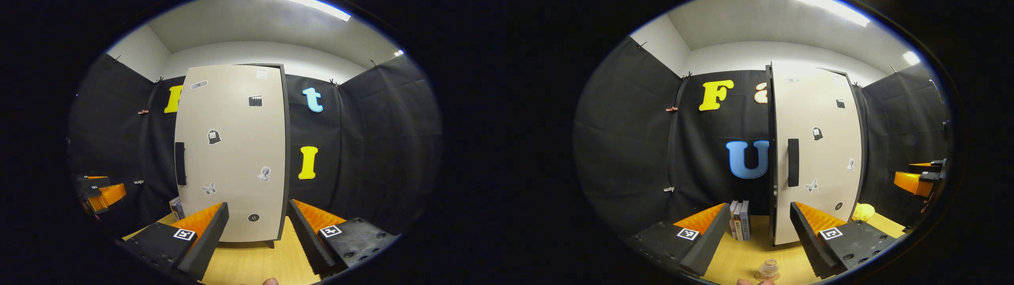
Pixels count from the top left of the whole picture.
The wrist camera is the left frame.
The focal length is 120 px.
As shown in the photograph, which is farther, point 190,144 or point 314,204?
point 314,204

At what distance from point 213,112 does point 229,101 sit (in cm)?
5.0

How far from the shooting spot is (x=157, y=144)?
685mm

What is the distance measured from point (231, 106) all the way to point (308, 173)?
0.753 meters

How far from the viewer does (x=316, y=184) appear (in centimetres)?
79.0

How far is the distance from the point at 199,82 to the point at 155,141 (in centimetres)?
76.4

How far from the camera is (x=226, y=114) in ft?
0.848

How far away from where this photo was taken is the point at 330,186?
77.0cm

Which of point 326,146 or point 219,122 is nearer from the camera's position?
point 219,122

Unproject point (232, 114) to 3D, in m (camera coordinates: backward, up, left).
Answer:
(-0.261, 0.099, 0.048)

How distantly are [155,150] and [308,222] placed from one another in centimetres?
101.7

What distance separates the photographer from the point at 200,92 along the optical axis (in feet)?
0.791

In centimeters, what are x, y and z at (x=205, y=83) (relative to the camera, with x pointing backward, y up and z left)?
(-24.1, 20.2, 12.5)

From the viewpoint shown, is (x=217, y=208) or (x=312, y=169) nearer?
(x=217, y=208)

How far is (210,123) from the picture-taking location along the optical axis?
0.253 metres

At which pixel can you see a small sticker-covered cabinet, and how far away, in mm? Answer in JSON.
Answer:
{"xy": [233, 154], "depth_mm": 268}

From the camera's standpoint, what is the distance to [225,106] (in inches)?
10.11

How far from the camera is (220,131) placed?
0.850 ft
